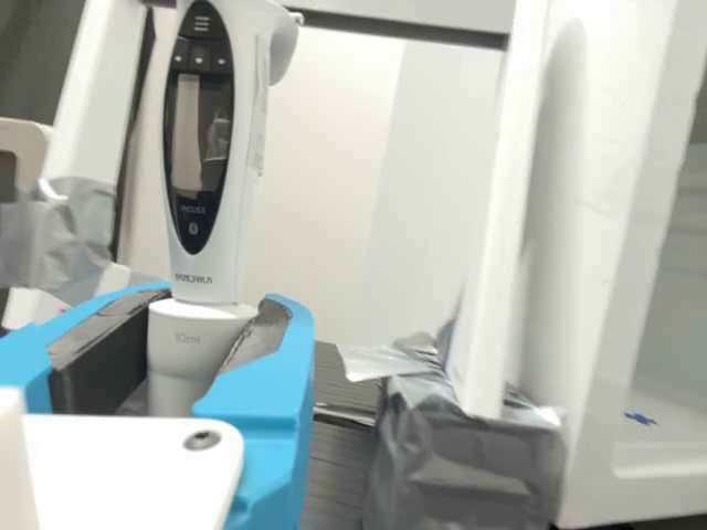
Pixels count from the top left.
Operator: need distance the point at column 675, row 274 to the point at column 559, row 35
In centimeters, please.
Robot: 32.6 cm
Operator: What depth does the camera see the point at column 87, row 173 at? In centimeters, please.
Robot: 31.0 cm
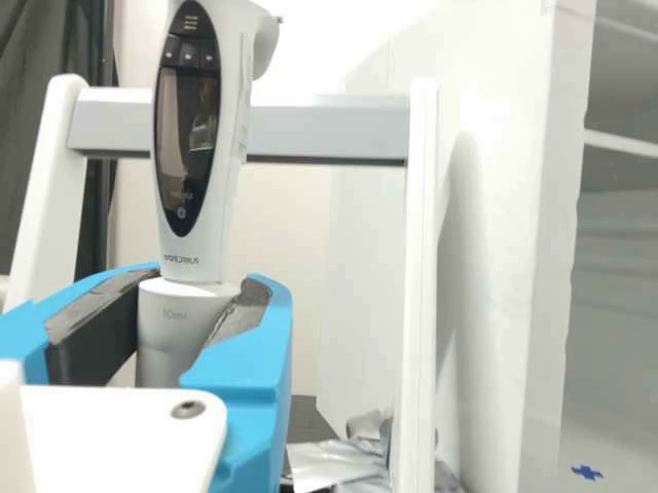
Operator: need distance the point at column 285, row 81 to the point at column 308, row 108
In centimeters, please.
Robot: 74.8 cm
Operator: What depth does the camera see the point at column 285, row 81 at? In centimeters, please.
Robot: 101.2 cm
